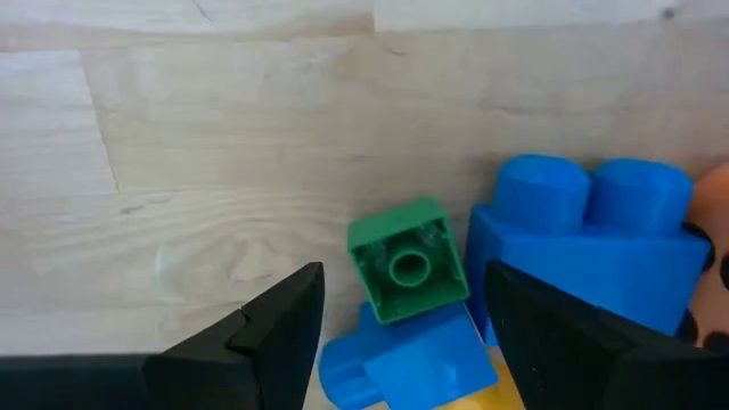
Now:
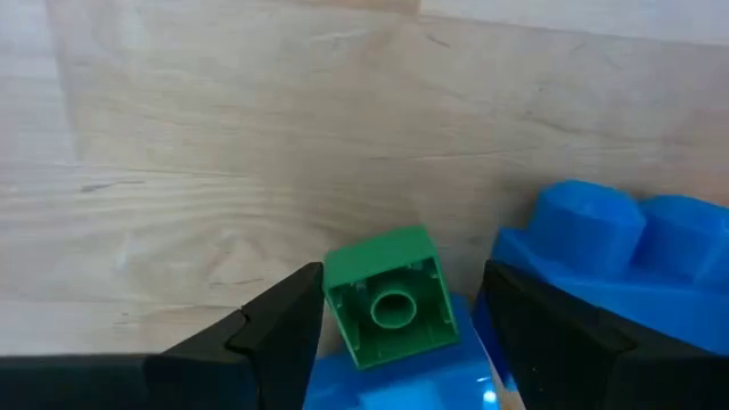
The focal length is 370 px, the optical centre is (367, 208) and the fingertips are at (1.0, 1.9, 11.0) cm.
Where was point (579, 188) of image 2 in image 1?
[531, 162]
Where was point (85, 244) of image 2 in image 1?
[126, 258]
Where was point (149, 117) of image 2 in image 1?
[169, 147]
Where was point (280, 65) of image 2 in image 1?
[269, 90]
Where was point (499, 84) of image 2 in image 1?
[454, 81]
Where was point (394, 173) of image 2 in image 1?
[375, 168]
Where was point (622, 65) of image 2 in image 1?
[557, 51]
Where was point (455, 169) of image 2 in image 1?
[426, 158]
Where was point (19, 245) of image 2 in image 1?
[74, 264]
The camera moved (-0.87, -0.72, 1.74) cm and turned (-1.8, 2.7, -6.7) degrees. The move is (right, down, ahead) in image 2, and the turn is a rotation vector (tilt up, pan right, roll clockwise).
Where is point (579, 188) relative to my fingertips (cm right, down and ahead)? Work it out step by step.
Match in image 1: (531, 162)
Lens distortion: small
Without the rotation = (531, 162) rotated by (1.8, -2.7, 6.7) degrees = (516, 169)
Shift in x = 516 − 579 = -63 px
Pixels from centre = 516 − 367 = 149 px
Depth = (focal length × move right − pixels from centre × move ahead) / shift = (370 × (-0.87) − 149 × 1.74) / (-63) = (-321.9 − 259.26) / (-63) = -581.16 / (-63) = 9.2 cm
Right of the camera = (x − centre x) × depth / focal length = (579 − 367) × 9.2 / 370 = 5.3 cm
Down from the camera = (y − centre y) × depth / focal length = (188 − 208) × 9.2 / 370 = -0.5 cm
From the fingertips = (right, down, depth) − fingertips = (5.3, -0.5, 9.2) − (1.0, 1.9, 11.0) = (4.3, -2.4, -1.8) cm
Between the fingers? no
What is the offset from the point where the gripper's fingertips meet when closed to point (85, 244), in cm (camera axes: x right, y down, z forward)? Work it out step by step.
Match in image 1: (126, 258)
Lens distortion: small
Without the rotation = (126, 258) rotated by (1.8, -2.7, 6.7) degrees = (97, 217)
Shift in y = 217 − 244 = -27 px
Pixels from centre = 217 − 208 = 9 px
Depth = (focal length × move down − pixels from centre × move ahead) / shift = (370 × (-0.72) − 9 × 1.74) / (-27) = (-266.4 − 15.66) / (-27) = -282.06 / (-27) = 10.4 cm
Right of the camera = (x − centre x) × depth / focal length = (85 − 367) × 10.4 / 370 = -7.9 cm
Down from the camera = (y − centre y) × depth / focal length = (244 − 208) × 10.4 / 370 = 1.0 cm
From the fingertips = (right, down, depth) − fingertips = (-7.9, 1.0, 10.4) − (1.0, 1.9, 11.0) = (-8.9, -0.9, -0.6) cm
Between the fingers? no
